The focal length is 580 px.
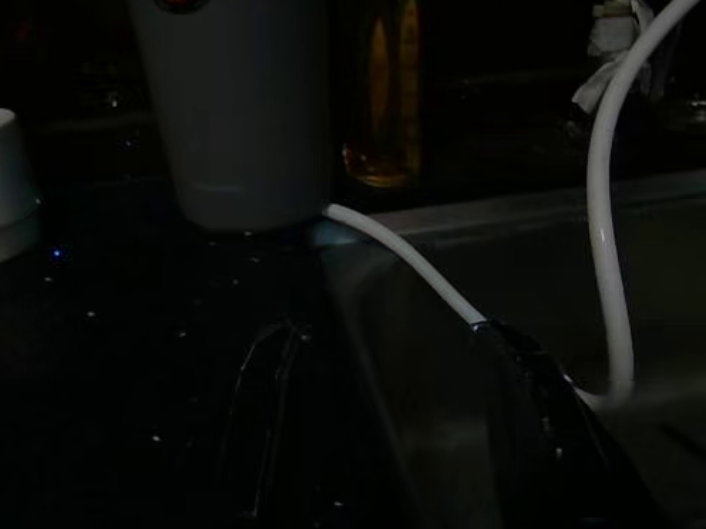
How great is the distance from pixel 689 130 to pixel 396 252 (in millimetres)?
307

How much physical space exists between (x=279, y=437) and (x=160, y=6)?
0.320 meters

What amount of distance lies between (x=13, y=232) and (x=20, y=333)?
0.340 ft

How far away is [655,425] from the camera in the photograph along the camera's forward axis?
51.9 centimetres

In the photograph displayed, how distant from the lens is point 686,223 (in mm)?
473

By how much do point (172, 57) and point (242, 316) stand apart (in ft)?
0.531

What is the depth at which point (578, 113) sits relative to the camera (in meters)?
0.513

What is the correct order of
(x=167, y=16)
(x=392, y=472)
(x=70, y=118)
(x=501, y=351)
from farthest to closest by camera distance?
(x=70, y=118)
(x=167, y=16)
(x=392, y=472)
(x=501, y=351)

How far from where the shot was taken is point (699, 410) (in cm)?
52.7

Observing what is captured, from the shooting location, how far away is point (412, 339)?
0.428 meters

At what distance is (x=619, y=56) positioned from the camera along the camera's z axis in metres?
0.448

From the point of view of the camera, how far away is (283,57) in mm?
348

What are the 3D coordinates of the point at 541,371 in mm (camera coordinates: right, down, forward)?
(29, 17, 88)

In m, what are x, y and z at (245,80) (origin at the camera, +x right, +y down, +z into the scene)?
(-0.065, -0.111, 0.345)

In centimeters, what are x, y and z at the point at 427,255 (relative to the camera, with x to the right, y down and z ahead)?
(5.6, -0.7, 43.5)

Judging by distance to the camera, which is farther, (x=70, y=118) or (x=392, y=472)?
(x=70, y=118)

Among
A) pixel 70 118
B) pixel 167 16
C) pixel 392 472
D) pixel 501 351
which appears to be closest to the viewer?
pixel 501 351

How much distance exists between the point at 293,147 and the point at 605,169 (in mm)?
189

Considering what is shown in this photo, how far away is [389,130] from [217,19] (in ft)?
0.514

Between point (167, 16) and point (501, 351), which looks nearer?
point (501, 351)

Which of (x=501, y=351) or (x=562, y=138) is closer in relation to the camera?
(x=501, y=351)

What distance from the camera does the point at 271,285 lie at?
337 millimetres

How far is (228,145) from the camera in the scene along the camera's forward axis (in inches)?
14.31
